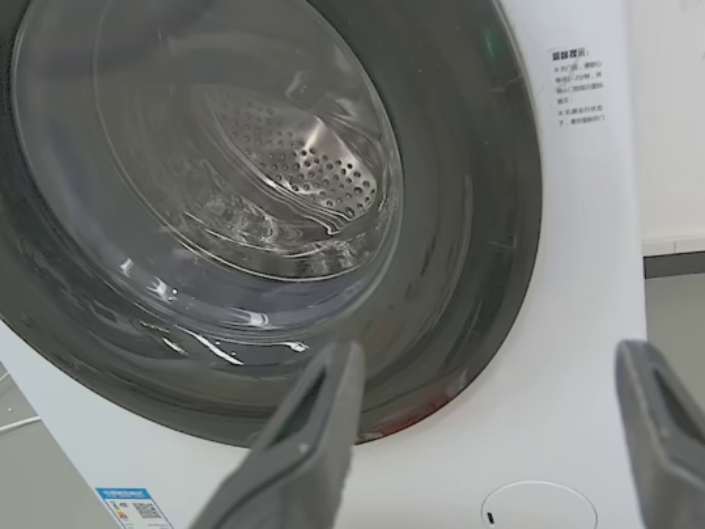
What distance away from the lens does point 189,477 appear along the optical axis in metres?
0.711

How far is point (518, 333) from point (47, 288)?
395 millimetres

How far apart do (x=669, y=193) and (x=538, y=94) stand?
2.304 ft

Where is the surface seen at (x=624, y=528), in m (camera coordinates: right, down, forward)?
(0.260, 0.257, 0.579)

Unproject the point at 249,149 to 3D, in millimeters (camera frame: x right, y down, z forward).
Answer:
(-82, -91, 561)

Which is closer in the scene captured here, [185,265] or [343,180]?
[343,180]

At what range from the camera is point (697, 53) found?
88.7cm

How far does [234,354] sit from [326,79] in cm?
24.6

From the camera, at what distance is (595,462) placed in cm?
54.6

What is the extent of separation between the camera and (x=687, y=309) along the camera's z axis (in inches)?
37.76

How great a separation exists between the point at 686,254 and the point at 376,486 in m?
0.699

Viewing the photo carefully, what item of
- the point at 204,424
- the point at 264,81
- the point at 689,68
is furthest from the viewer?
the point at 689,68

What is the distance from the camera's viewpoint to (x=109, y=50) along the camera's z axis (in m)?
0.531

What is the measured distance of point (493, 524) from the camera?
624 mm

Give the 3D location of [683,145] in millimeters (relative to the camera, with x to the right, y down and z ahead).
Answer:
(506, -187, 952)

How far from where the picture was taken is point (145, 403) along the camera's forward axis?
62.1cm

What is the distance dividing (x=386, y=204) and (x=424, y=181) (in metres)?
0.090

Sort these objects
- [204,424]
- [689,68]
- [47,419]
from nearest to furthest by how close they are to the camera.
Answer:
[204,424] < [47,419] < [689,68]

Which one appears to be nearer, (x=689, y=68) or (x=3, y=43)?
(x=3, y=43)

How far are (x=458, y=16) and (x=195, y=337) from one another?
36.8 centimetres

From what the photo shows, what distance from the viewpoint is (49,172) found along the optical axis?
585 mm

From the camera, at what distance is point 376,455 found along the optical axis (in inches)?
24.11

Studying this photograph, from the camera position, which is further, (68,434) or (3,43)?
(68,434)
